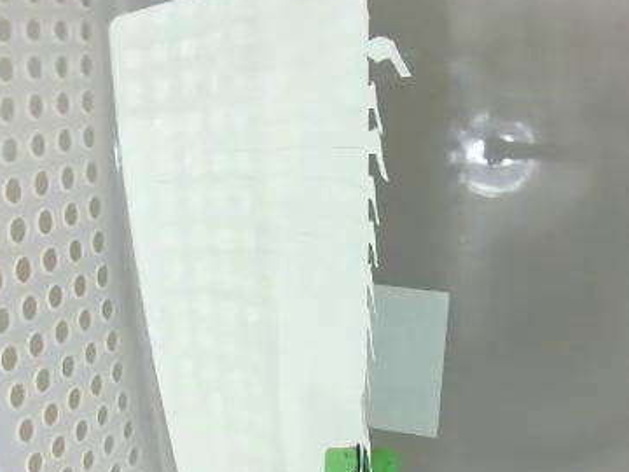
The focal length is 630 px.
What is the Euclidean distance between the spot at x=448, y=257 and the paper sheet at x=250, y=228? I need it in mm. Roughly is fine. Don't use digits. Sixty-three millimetres
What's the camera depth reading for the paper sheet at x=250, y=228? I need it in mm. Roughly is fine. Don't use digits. Two hundred three millimetres
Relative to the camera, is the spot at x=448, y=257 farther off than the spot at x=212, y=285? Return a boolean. False
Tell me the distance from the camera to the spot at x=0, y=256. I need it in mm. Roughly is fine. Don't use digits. One hundred seventy-one millimetres
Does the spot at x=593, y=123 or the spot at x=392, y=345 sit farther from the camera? The spot at x=392, y=345
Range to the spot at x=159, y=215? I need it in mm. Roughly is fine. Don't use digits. Two hundred fifteen millimetres
